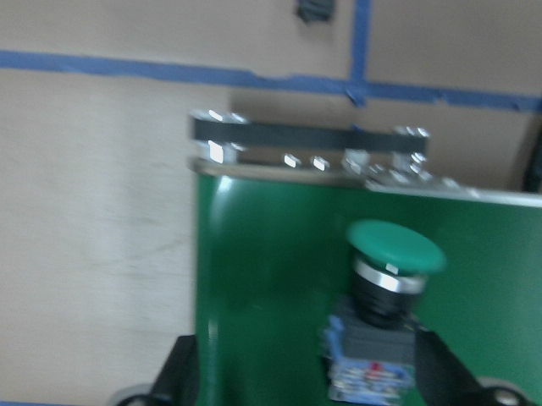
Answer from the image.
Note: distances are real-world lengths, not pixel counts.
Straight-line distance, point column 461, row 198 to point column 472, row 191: 0.7 centimeters.
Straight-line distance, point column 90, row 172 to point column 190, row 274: 9.2 centimeters.
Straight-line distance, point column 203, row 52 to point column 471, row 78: 16.4 centimeters.
